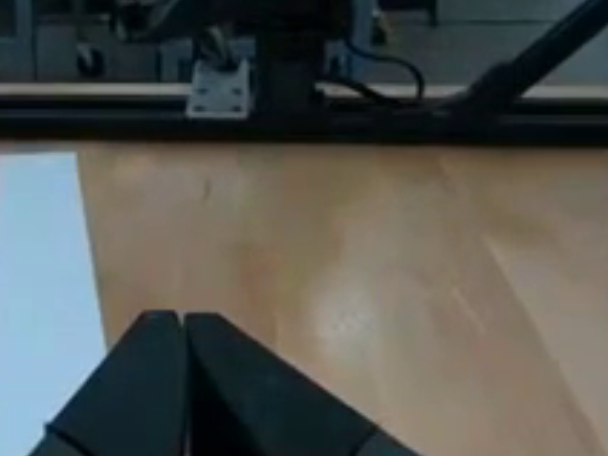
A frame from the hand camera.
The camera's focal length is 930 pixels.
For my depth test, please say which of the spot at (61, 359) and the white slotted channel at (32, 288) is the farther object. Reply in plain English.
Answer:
I'd go with the white slotted channel at (32, 288).
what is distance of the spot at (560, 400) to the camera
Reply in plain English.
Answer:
Estimated at 445 millimetres.
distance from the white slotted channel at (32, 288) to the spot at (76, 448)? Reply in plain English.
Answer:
Just about 350 millimetres.
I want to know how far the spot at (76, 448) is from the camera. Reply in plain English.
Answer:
Roughly 70 millimetres from the viewpoint.
